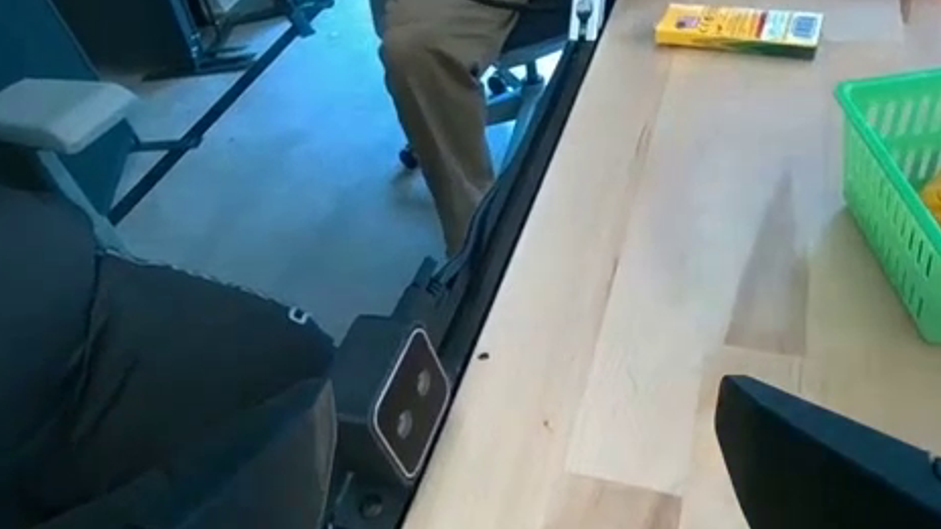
Which horizontal and vertical shift centers the end effector on the green basket located at [921, 114], in inches? A rough figure will do. Answer: right 7 in, up 1 in
How far does the arm still need to advance before the fingertips are even with the green basket located at [921, 114], in inches? A rough figure will do. Answer: 8 in
